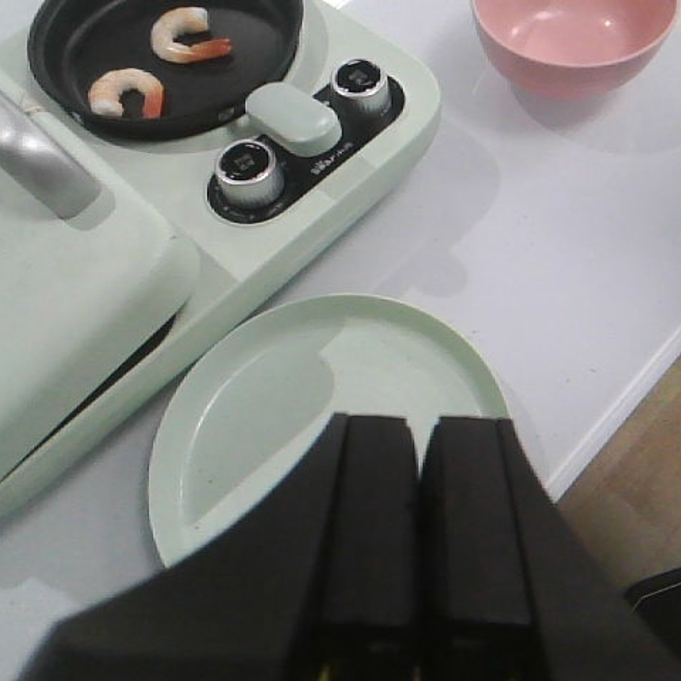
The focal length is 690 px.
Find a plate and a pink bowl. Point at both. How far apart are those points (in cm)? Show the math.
Plate: pixel (314, 358), depth ≈ 39.2 cm
Pink bowl: pixel (556, 48), depth ≈ 49.6 cm
Offset across the image ≈ 26.4 cm
Depth offset = 49.6 - 39.2 = 10.4 cm
Straight-line distance = √(offset across the image² + depth offset²) = √(26.4² + 10.4²) = 28.4 cm
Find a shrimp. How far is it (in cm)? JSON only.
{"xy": [169, 53], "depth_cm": 44.1}
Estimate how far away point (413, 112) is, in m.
0.409
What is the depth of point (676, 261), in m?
0.423
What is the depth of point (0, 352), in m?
0.293
